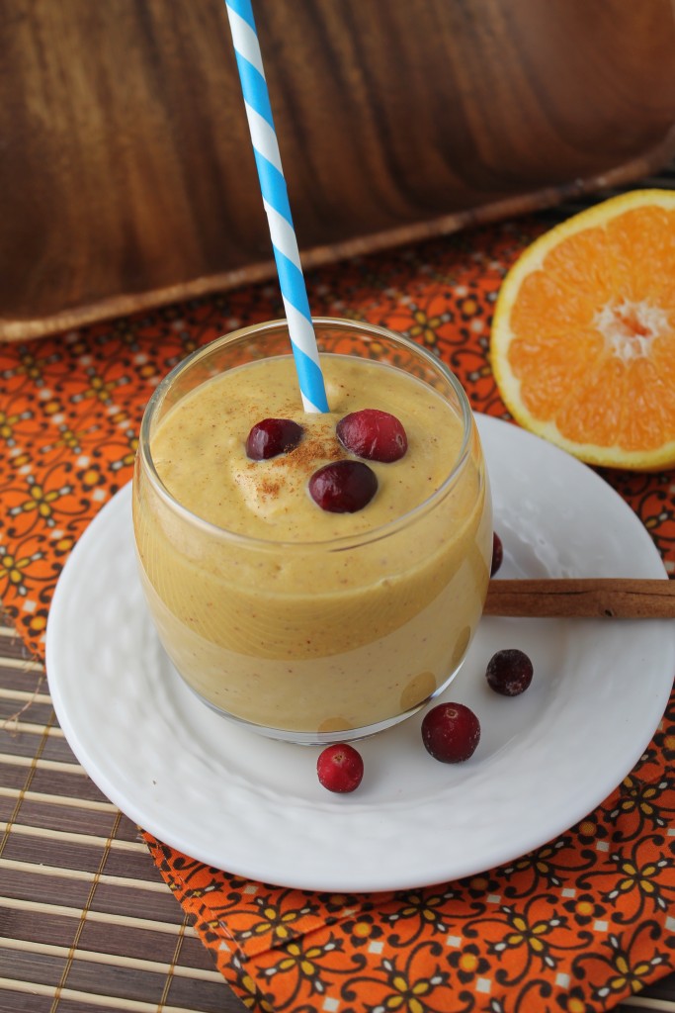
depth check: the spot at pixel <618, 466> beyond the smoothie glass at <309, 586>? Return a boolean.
true
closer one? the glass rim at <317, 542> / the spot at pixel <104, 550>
The glass rim at <317, 542>, it seems.
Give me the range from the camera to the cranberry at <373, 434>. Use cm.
The cranberry at <373, 434> sits about 39.1 centimetres away.
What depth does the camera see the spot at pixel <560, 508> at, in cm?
Depth: 47.0 centimetres.
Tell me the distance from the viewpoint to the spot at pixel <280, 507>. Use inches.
15.1 inches.
